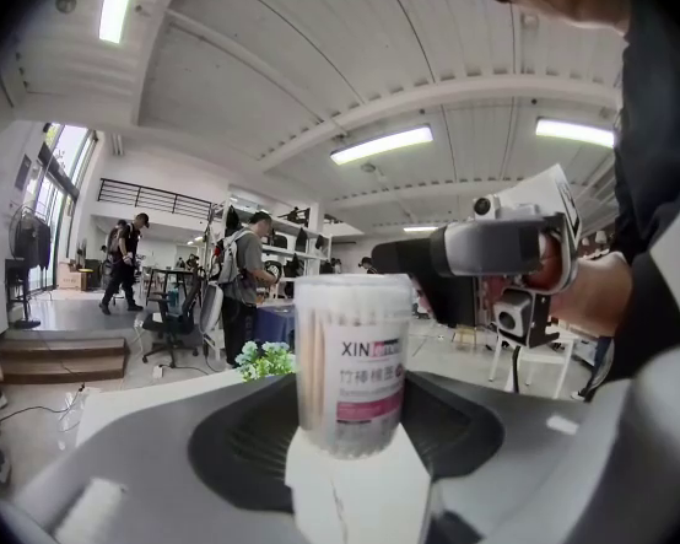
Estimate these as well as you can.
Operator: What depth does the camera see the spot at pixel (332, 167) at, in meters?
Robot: 2.887 m
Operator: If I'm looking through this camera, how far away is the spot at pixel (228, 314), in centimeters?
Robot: 147.0 cm
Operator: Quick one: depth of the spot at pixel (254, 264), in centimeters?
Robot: 149.4 cm
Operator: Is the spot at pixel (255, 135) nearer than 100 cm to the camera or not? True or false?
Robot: false
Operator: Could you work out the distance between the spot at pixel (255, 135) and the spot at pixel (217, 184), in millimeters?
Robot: 5750 mm
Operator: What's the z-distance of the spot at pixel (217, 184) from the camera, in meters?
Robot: 6.230 m
